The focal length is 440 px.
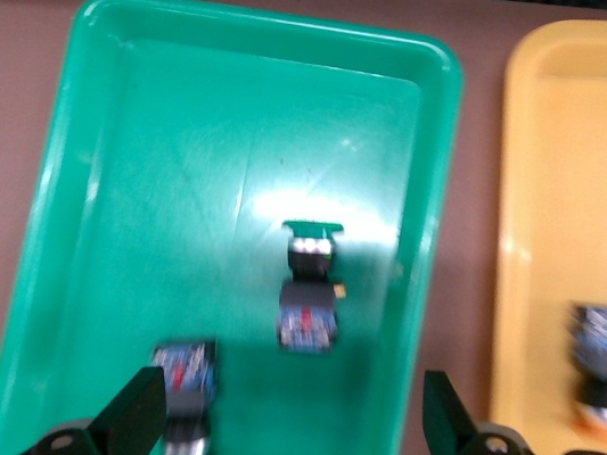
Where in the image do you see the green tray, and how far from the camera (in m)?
(246, 117), 0.297 m

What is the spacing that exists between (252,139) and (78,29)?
127mm

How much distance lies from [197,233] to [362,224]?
109mm

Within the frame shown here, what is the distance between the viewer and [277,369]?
287mm

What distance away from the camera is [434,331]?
0.280 meters

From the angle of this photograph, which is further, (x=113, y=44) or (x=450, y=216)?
(x=113, y=44)

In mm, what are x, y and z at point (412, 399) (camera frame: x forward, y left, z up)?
(279, -70, -110)

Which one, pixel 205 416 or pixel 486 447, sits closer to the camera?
pixel 486 447

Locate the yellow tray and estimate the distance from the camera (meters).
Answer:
(598, 174), 0.272 meters

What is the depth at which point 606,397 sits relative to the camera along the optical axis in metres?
0.246

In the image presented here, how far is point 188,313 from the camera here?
0.969 ft

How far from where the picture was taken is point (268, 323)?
289mm

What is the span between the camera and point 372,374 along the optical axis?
28.0cm

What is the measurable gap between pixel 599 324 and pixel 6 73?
16.66 inches

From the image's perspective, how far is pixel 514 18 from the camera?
28.3 cm

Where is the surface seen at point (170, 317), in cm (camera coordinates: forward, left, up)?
(29.6, 8.8, -6.0)

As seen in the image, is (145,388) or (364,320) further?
(364,320)

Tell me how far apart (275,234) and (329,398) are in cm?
11.1

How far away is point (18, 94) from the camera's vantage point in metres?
0.315
